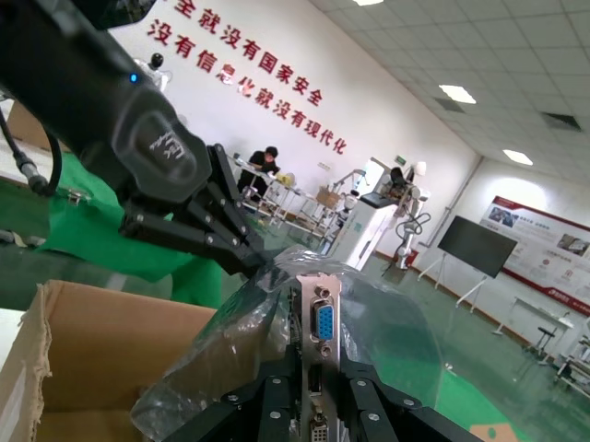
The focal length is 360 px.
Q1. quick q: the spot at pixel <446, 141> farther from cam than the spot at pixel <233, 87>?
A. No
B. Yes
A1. B

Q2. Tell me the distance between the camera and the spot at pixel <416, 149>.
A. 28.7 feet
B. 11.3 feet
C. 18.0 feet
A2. A

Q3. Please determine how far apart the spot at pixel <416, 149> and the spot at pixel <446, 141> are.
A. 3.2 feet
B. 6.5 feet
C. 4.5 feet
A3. A

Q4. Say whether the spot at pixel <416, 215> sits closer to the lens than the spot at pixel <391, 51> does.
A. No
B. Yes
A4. B

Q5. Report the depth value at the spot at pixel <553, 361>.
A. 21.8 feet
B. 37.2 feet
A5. A

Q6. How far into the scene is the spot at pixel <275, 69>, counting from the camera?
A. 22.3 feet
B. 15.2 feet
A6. A

